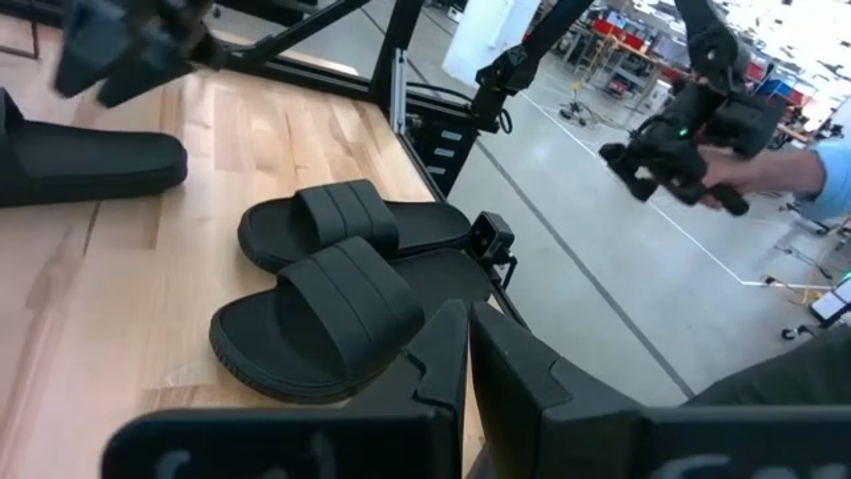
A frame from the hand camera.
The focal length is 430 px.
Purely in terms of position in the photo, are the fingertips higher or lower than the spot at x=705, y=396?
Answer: higher
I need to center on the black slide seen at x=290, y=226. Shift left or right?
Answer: left
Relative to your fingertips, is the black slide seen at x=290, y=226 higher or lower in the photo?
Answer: higher
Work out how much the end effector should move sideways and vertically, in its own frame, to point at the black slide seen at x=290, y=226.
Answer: left: 128 mm, then down: 54 mm
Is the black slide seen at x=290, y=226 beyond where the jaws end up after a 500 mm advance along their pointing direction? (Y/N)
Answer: N
